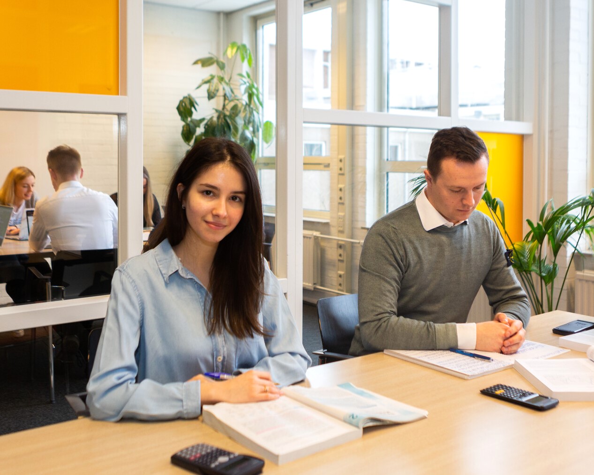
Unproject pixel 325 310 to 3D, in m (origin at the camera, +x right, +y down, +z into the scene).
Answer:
(0.11, 0.29, 2.49)

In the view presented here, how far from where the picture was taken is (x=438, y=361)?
1.91 m

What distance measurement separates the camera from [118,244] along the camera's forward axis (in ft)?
9.02

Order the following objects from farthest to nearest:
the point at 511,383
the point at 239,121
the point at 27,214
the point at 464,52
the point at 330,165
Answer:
the point at 239,121, the point at 464,52, the point at 330,165, the point at 27,214, the point at 511,383

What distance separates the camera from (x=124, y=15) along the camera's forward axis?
103 inches

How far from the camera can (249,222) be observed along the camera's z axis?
182cm

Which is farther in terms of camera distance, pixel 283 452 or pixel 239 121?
pixel 239 121

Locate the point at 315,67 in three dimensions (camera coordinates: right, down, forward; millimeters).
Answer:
(107, -996, 3641)

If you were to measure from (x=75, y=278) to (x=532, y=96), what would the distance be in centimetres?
348

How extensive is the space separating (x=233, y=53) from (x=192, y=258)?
512 cm

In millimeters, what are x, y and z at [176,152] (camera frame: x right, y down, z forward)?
(-1243, -879, 6441)

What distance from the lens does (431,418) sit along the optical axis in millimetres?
1479

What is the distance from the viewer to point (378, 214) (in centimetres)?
381

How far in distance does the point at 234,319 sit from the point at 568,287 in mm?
3469

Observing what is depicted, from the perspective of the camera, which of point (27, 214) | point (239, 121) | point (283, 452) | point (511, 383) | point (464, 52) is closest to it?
point (283, 452)

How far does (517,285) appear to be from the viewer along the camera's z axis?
2.53 meters

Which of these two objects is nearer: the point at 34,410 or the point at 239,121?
the point at 34,410

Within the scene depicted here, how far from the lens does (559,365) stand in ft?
6.06

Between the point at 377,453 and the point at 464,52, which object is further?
the point at 464,52

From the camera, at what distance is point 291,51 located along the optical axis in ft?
10.3

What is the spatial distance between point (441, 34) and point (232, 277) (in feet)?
9.48

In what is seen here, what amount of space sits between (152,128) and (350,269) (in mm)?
3583

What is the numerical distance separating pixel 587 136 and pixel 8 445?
441 cm
